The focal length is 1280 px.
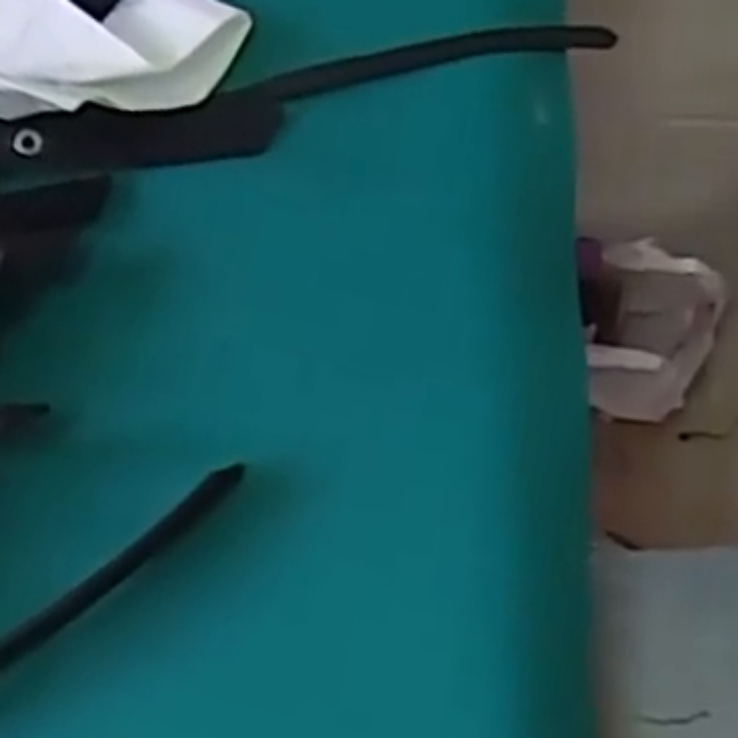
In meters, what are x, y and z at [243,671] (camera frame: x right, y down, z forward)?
(-0.039, 0.093, 0.406)

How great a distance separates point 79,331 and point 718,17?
653mm

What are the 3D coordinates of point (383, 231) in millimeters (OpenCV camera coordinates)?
(5, -53, 488)

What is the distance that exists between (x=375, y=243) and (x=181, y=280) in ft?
0.248

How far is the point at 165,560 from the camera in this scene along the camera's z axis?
0.413 metres

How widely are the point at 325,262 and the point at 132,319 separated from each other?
0.075 metres

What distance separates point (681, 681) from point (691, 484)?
780mm

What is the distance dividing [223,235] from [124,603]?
0.141 metres

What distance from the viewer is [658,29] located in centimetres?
95.3

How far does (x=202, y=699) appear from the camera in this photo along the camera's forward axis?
40.1 cm

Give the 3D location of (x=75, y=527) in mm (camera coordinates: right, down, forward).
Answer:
(-96, 51, 422)

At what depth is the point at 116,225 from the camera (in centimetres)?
47.1

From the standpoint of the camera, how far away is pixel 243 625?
41.1cm

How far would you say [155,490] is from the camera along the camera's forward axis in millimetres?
431

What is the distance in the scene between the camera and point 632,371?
1120mm

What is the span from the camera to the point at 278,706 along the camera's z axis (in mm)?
405

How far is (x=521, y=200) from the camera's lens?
0.506 metres
